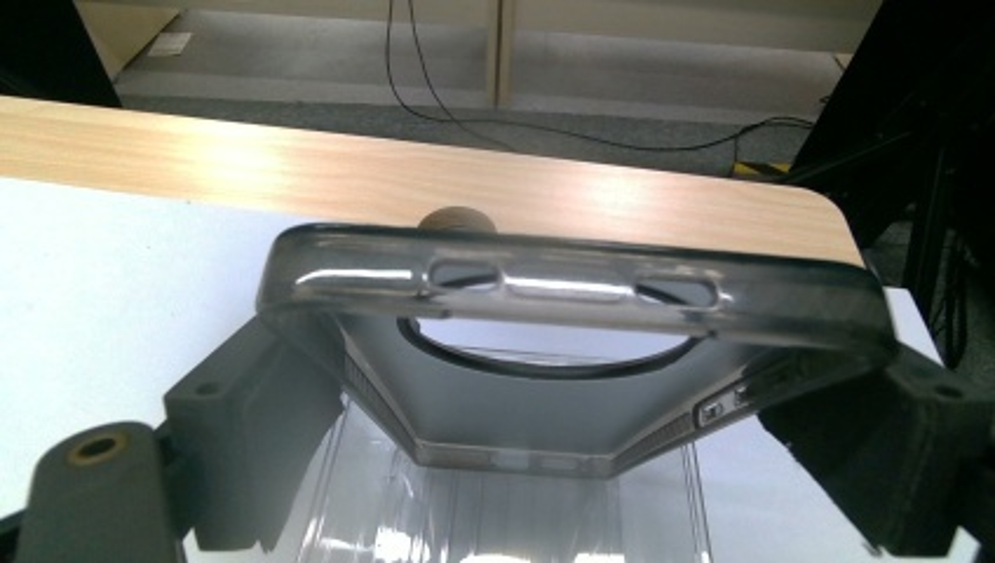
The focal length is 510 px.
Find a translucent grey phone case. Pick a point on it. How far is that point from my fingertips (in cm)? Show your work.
Where the fingertips would meet: at (536, 310), depth ~ 11.2 cm
Translucent grey phone case: at (777, 320), depth ~ 5.6 cm
Ahead = object depth - fingertip depth = 5.6 - 11.2 = -5.6 cm
Right of the fingertips ~ 2.2 cm
Down from the fingertips ~ -0.2 cm
Total distance = sqrt(ahead**2 + right**2 + down**2) = sqrt((-5.6)**2 + 2.2**2 + (-0.2)**2) = 6.0 cm
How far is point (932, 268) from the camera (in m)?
1.030
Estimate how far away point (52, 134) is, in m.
0.360
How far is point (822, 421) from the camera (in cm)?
8.1
